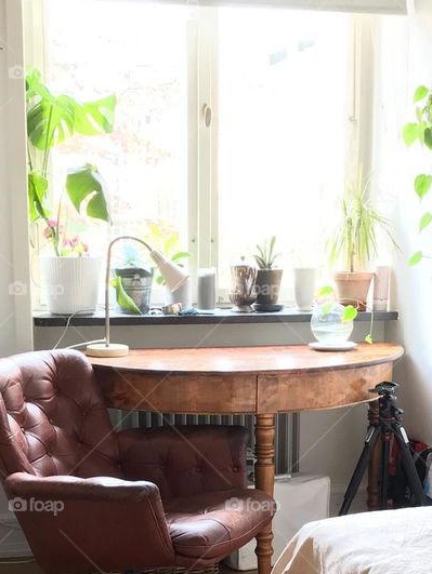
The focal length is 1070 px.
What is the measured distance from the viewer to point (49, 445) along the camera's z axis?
3.19m

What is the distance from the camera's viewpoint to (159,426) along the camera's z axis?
3530 millimetres

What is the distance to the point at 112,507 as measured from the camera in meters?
2.71

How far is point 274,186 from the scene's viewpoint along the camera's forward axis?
425 cm

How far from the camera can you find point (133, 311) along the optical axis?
13.1 feet

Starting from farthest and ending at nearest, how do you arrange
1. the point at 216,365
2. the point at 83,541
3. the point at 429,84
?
1. the point at 429,84
2. the point at 216,365
3. the point at 83,541

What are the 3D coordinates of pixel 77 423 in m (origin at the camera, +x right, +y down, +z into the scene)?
(-0.44, 0.43, 3.34)

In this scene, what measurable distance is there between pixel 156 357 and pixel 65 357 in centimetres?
36

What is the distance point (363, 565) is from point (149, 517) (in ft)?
2.42

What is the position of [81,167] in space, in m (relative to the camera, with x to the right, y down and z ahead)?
(-0.48, -0.42, 3.93)

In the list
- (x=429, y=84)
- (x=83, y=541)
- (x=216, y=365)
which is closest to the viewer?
(x=83, y=541)

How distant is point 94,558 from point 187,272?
62.5 inches

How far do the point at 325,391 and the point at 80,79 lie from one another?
4.99 ft

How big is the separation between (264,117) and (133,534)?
203 cm

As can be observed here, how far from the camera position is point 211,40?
415 cm

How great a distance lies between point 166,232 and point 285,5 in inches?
36.2

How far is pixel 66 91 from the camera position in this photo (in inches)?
159

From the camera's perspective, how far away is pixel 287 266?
4295mm

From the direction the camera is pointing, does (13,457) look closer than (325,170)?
Yes

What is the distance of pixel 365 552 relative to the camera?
2180 mm

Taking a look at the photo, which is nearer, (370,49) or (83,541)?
(83,541)

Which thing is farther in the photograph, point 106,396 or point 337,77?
point 337,77

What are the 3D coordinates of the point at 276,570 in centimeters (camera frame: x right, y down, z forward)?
(14, 67, 247)
